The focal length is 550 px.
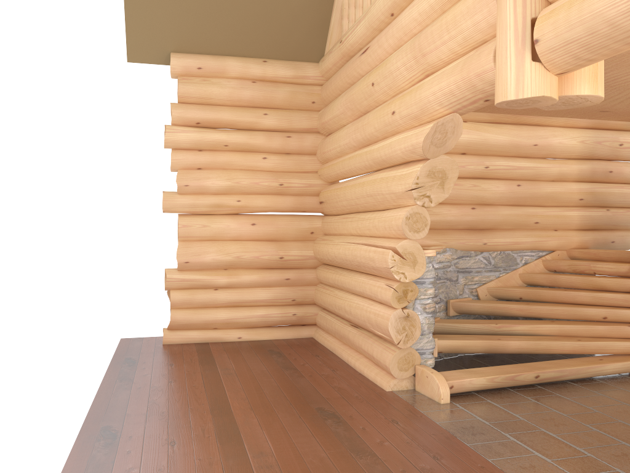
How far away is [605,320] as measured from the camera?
22.3ft

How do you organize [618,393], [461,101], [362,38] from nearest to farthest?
[461,101] → [618,393] → [362,38]

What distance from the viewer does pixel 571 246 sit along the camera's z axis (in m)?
7.82

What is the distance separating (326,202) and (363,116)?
1.91 meters

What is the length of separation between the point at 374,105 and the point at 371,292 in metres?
2.25

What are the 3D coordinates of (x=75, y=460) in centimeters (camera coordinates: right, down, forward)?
(-179, 168, 408)

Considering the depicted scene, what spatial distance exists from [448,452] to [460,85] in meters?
2.91

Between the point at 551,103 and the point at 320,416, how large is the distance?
10.8 ft

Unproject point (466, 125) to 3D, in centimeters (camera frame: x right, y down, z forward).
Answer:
(202, -148, 731)

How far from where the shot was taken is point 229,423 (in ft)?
16.0

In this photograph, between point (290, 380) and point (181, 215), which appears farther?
point (181, 215)

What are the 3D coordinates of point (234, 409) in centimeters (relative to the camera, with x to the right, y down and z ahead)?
(-78, 166, 525)

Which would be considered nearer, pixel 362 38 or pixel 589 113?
pixel 589 113

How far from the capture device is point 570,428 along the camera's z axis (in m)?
4.74

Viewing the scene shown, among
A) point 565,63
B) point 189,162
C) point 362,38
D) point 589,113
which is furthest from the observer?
point 189,162

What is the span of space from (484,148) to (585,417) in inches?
147

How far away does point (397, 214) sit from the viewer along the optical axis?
5878mm

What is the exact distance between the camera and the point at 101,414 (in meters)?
5.11

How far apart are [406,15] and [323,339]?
473 cm

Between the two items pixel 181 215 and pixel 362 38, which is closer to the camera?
pixel 362 38

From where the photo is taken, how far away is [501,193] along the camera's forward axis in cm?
747

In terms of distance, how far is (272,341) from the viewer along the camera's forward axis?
8445mm

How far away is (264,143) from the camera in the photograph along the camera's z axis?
27.6 feet
